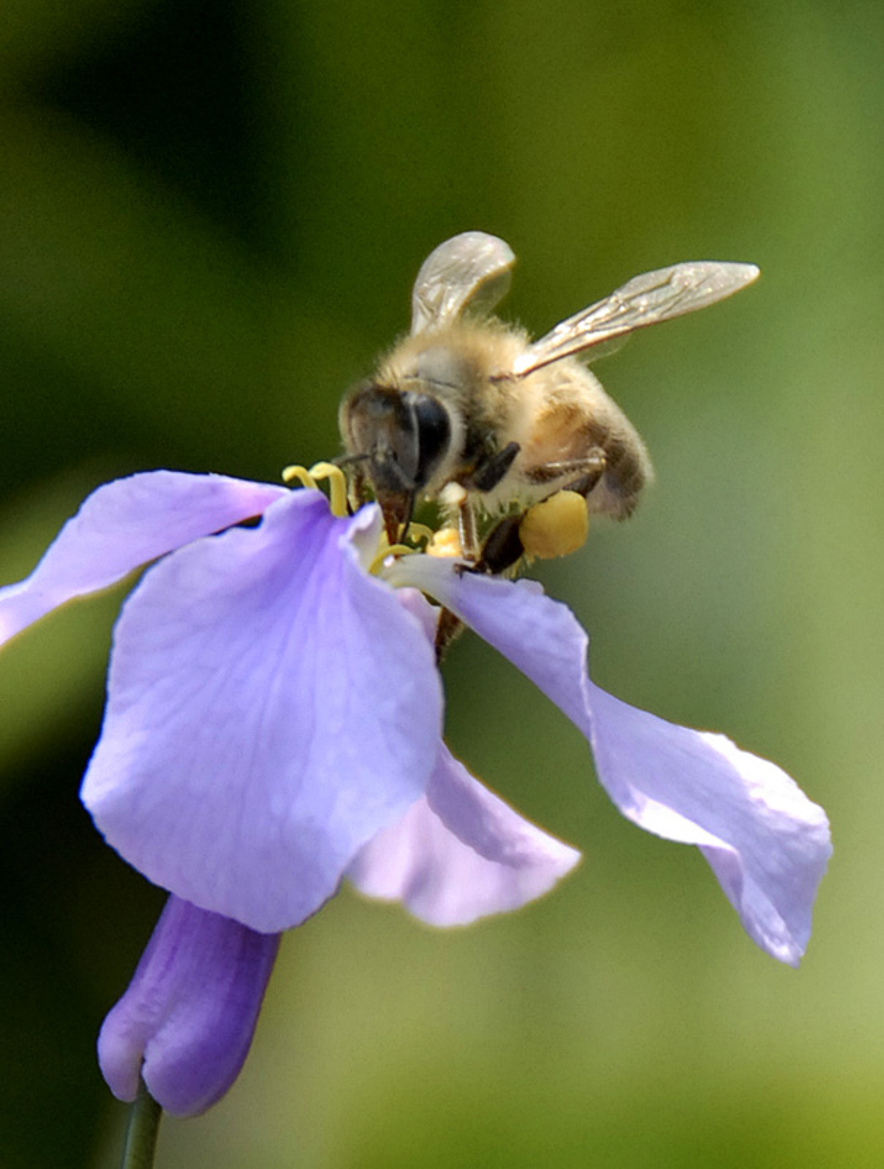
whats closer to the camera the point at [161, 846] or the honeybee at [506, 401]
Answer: the point at [161, 846]
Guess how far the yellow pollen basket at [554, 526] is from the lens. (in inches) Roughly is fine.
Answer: ~3 in
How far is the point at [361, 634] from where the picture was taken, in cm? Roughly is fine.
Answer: ~6 cm
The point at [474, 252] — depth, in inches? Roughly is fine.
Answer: ~3 in
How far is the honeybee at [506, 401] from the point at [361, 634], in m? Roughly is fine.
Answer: ~0.02 m
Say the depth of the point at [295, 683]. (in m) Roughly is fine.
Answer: ~0.05 m
